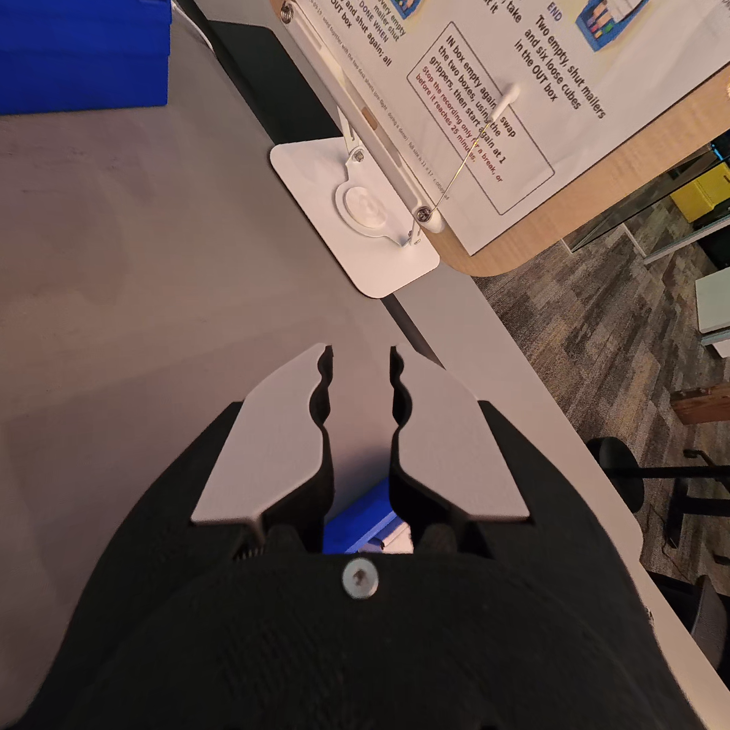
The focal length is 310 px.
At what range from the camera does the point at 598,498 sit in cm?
45.7

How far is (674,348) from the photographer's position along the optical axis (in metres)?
2.596

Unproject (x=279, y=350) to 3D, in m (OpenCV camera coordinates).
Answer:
(-0.085, -0.014, 0.305)

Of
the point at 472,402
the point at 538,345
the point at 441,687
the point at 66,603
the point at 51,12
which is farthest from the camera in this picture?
the point at 538,345

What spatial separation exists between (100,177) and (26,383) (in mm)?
192

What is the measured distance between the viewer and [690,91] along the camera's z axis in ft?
0.563

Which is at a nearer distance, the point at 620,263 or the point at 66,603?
the point at 66,603

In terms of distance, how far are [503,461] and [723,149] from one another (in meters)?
5.821

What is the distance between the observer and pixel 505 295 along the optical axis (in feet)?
5.702

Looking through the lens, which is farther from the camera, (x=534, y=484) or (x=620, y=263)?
(x=620, y=263)

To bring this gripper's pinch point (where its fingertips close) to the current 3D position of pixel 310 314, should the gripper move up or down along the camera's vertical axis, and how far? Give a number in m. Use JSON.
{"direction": "up", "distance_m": 0.048}

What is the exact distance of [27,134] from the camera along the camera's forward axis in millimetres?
260

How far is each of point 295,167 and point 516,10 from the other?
260 millimetres

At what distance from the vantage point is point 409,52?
0.737 feet

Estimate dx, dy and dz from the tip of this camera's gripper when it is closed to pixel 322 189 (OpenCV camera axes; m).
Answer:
(-0.053, -0.215, 0.242)

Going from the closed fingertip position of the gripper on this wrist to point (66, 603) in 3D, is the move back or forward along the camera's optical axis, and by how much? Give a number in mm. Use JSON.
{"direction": "forward", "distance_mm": 48}

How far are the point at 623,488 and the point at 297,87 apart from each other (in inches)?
81.65

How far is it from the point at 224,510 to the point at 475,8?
314 millimetres

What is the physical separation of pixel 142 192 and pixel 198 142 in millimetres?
94

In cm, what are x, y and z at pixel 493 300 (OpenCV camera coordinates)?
(70.1, -35.2, 167.4)

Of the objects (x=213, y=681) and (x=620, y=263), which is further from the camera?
(x=620, y=263)

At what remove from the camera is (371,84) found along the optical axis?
9.48 inches

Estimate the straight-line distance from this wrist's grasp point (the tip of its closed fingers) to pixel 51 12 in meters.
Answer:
0.338

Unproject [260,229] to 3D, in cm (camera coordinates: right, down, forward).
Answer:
(-11.4, -14.8, 33.5)

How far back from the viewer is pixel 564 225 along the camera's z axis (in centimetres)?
22.0

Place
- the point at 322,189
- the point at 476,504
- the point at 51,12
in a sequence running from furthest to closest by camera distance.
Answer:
the point at 322,189, the point at 51,12, the point at 476,504

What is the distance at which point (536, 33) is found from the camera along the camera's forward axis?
0.628 feet
